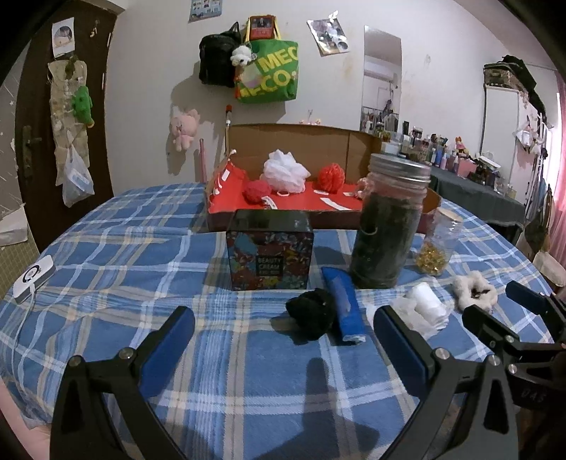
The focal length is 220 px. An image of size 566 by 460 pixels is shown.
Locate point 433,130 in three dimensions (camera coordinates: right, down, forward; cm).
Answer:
(114.3, -87.5, 118.3)

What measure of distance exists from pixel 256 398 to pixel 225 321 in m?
0.070

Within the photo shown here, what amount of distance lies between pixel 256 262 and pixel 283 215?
0.047 meters

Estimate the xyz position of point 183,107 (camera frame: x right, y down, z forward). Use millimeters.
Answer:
(-611, -847, 1024)

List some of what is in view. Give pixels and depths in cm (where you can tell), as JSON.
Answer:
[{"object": "black cream box", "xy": [271, 258], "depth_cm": 17.6}, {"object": "blue tube", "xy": [345, 308], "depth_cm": 16.1}, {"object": "white fluffy scrunchie", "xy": [474, 292]}, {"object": "white folded cloth", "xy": [426, 306], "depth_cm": 16.3}, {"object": "white mesh puff", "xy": [285, 172]}, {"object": "black fluffy scrunchie", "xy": [311, 313], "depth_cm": 14.3}]

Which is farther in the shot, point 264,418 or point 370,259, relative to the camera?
point 370,259

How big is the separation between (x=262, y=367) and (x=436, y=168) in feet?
4.670

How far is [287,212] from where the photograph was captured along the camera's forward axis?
0.191m

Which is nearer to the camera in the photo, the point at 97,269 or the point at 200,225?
the point at 97,269

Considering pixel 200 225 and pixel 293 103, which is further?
pixel 293 103

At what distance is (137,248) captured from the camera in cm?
24.3

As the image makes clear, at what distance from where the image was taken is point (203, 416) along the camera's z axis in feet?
0.313

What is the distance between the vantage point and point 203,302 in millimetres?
168

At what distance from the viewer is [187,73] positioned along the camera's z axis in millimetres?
905

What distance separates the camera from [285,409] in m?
0.106

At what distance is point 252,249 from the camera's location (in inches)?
6.71

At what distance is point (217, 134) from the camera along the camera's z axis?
3.778ft

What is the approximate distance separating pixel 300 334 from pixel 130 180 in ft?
5.314
